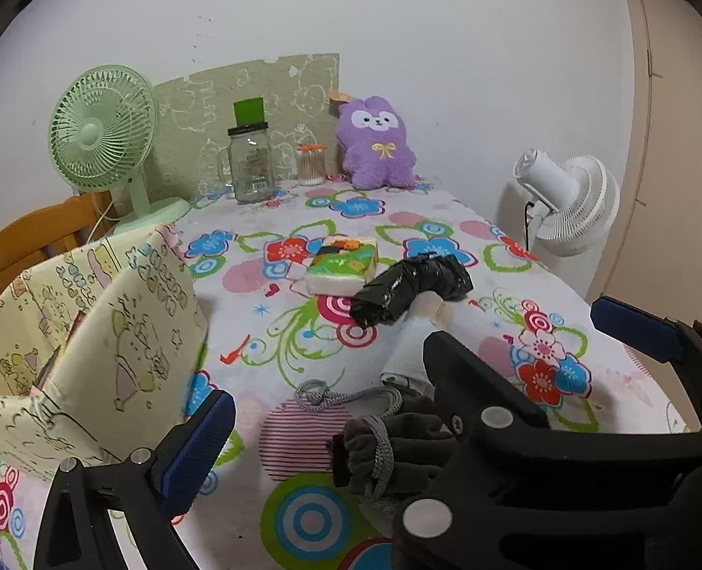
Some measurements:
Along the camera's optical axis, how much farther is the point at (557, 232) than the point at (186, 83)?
approximately 12.7 centimetres
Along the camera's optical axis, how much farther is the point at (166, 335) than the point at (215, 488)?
approximately 2.9 centimetres
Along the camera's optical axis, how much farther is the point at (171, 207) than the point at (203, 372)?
approximately 28.4 centimetres
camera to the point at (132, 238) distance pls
approximately 16.7 centimetres
